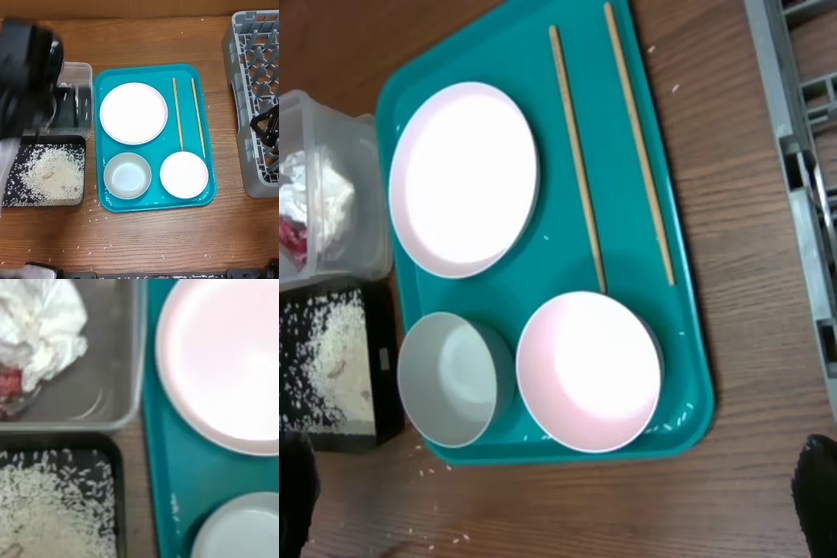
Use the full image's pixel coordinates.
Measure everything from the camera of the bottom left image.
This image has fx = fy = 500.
How far is the rice seen at column 13, row 554 to the napkin seen at column 17, row 313 (centimeters)?
19.6
Let me know the depth of the napkin seen at column 17, row 313. (Unit: centimeters)
39.8
What's the camera's distance to the rice seen at column 13, row 554 (centimeters)?
41.5
Estimate the true distance between the point at column 37, row 552 and the point at column 89, row 284. (Unit: centimeters)
23.6
What depth does the camera see the point at column 220, row 485 at (centimeters)?
43.2
